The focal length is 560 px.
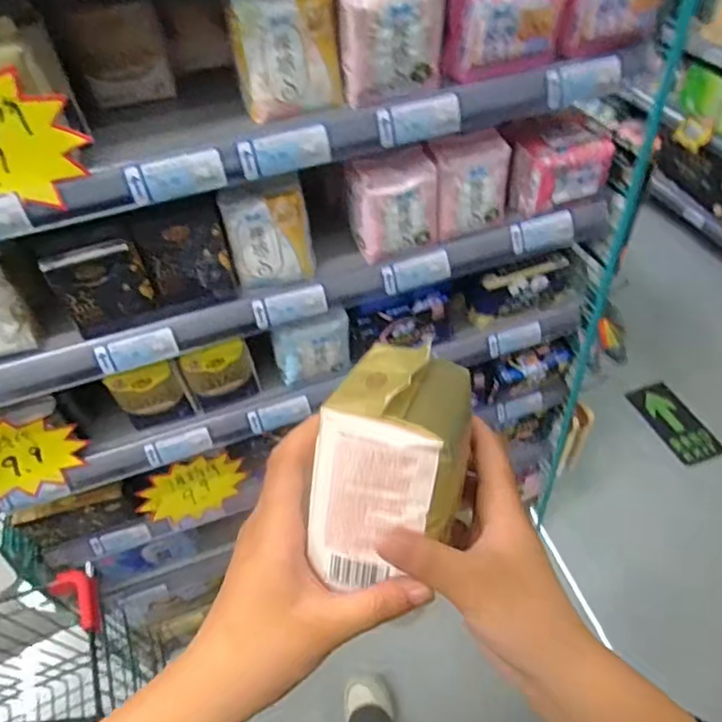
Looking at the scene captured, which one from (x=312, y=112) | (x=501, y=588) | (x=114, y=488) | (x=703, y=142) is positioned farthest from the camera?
(x=703, y=142)

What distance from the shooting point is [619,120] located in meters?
0.755

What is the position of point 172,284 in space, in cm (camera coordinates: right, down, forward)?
(-22.2, -9.0, 66.1)

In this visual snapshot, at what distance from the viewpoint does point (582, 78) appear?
2.111ft

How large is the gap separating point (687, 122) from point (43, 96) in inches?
93.65

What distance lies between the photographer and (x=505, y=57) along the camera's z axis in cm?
60.2

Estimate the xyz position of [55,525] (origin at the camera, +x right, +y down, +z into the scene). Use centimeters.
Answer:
(-48.4, 26.1, 89.4)

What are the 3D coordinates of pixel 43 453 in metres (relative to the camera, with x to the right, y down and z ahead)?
(-0.429, 0.125, 0.763)

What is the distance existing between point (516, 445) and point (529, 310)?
429mm

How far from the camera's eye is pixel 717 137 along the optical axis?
2.058 meters

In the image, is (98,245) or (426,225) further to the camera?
(426,225)

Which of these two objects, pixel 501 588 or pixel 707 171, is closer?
pixel 501 588

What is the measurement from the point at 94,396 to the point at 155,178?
38.2 centimetres

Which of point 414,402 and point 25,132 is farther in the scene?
point 25,132

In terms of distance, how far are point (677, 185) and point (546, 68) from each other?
1963 millimetres

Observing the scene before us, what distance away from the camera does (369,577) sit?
0.265 metres

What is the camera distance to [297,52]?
54.6 centimetres

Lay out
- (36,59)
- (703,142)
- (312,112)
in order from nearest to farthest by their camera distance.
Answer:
(36,59) < (312,112) < (703,142)

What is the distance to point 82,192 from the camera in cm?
54.5

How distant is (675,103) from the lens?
2.308 m

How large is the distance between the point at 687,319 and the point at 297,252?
2151mm

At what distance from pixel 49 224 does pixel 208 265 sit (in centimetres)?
17.0

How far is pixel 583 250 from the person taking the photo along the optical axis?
900mm
